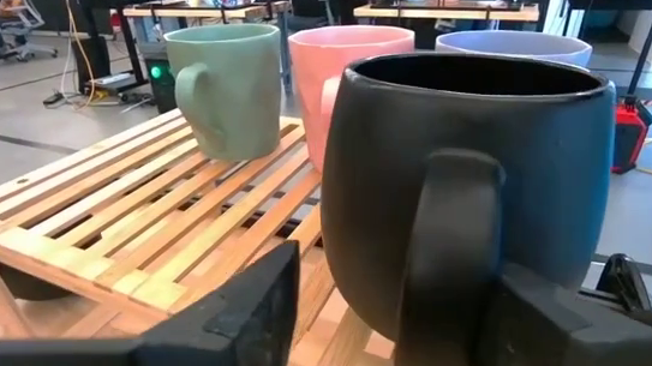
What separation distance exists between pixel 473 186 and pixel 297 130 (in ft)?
1.01

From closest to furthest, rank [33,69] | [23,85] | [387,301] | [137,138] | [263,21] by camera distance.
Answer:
[387,301] → [137,138] → [263,21] → [23,85] → [33,69]

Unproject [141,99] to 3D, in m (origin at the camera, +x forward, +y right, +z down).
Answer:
(3.648, -1.705, -0.776)

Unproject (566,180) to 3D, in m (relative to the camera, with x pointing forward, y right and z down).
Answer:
(0.089, 0.057, -0.001)

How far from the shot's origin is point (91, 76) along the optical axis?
366.5 centimetres

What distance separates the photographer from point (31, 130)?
10.259 feet

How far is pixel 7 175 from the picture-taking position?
248.8 centimetres

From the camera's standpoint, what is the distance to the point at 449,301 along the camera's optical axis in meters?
0.08

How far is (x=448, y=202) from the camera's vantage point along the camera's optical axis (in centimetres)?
8.1

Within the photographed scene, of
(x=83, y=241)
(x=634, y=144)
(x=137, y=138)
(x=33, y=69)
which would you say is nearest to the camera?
(x=83, y=241)

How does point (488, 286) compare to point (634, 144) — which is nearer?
point (488, 286)

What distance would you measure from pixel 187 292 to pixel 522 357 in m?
0.17

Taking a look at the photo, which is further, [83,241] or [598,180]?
[83,241]

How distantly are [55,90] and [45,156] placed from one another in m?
1.76

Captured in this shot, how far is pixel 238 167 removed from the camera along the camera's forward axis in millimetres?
323

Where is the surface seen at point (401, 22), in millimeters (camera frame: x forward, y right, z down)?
(2882, 568, -1199)

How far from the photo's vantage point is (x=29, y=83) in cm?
440.8

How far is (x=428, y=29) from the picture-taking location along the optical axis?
2.90 m

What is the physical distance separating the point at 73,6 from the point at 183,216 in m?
4.12

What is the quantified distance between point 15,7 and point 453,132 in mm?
5954

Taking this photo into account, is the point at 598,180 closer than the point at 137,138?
Yes

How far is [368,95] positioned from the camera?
0.10 meters

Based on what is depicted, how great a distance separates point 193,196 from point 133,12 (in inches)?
143.20
